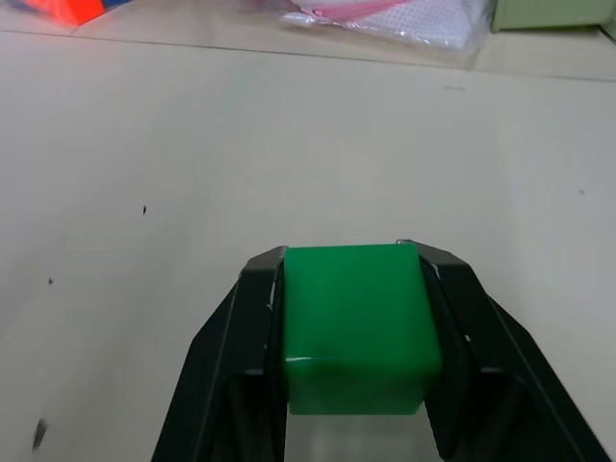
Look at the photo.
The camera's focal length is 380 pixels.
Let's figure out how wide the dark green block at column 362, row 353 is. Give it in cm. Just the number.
2.7
